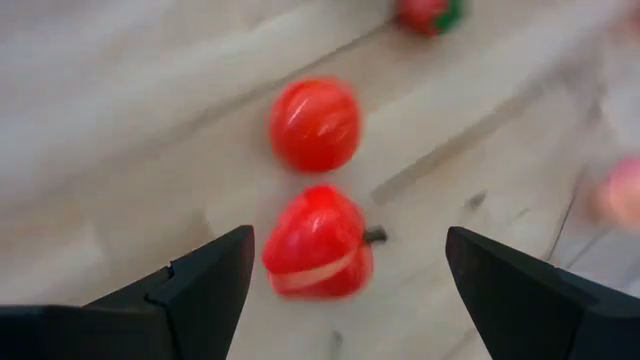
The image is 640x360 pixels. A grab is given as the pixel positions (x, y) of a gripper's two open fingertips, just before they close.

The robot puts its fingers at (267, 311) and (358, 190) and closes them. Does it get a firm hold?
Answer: Yes

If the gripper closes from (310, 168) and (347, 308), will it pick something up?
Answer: No

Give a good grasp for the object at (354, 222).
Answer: [[263, 194], [377, 288]]

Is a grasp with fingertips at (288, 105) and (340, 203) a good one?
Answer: No

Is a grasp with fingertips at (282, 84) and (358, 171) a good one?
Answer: Yes

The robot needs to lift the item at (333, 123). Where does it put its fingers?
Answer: [[258, 104], [361, 169]]

